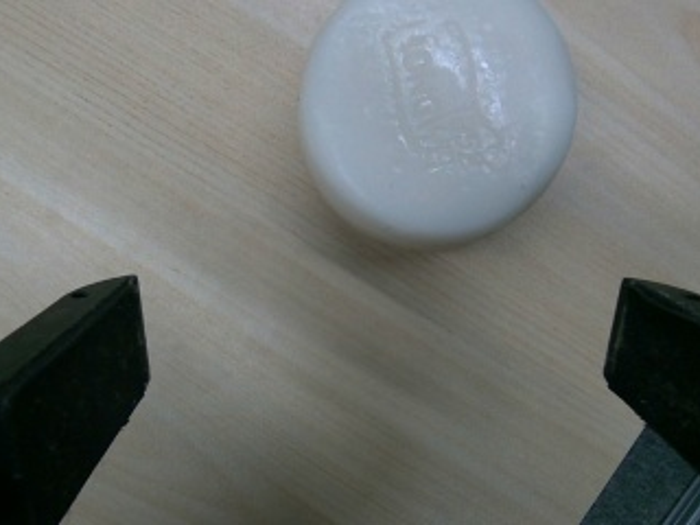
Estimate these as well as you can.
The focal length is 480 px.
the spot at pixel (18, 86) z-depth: 14.1 cm
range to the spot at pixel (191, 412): 14.9 cm
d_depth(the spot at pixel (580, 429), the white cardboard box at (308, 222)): not in the image
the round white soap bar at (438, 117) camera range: 10.5 cm
